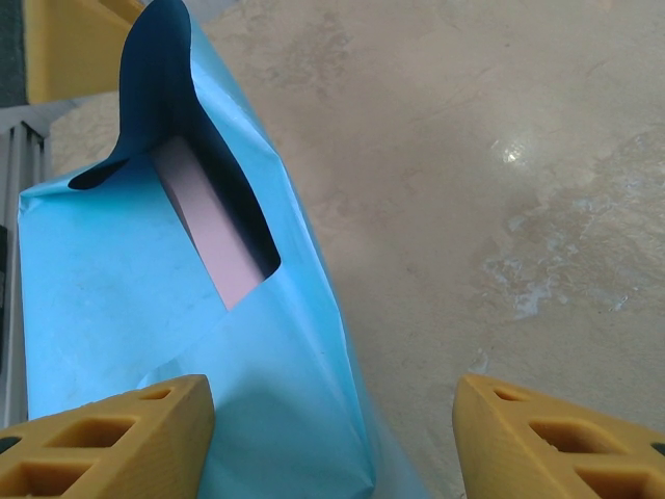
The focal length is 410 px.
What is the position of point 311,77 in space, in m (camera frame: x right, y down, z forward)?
(-0.019, -0.168, 0.404)

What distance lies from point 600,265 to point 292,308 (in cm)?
20.1

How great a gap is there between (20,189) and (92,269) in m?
0.462

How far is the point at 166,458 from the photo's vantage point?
7.2 cm

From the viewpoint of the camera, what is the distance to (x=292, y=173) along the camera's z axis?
0.343 metres

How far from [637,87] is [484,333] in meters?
0.203

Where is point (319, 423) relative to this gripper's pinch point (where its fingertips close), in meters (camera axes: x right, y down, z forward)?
(-0.003, 0.005, -0.003)

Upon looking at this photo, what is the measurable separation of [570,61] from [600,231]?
0.491 feet

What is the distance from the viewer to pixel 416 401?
22.1cm

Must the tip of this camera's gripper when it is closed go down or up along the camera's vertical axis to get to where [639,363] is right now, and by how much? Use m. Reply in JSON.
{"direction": "down", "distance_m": 0.022}

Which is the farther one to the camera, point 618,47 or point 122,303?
point 618,47

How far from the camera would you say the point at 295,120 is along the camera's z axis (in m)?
0.378

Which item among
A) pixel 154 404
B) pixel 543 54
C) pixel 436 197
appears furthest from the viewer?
pixel 543 54

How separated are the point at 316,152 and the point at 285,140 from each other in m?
0.039

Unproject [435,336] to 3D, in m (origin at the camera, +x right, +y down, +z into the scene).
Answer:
(0.061, 0.051, 0.235)

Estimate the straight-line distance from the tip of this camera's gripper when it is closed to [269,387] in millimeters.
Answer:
15

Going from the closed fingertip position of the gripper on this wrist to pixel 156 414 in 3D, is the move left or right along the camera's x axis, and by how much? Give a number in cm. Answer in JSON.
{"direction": "left", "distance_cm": 3.2}

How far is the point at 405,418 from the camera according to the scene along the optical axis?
21.8 cm

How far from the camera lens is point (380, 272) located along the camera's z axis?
267mm

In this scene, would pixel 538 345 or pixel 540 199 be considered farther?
pixel 540 199

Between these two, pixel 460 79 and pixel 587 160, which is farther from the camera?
pixel 460 79

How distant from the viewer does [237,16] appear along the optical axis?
1.729 ft

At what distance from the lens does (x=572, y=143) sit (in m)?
0.269

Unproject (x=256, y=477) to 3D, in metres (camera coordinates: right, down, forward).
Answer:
(-0.016, 0.050, 0.089)

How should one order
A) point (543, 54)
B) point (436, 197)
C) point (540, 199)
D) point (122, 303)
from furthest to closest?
point (543, 54), point (436, 197), point (540, 199), point (122, 303)

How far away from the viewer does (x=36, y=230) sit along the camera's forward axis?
144 mm

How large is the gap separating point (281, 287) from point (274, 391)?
0.025 m
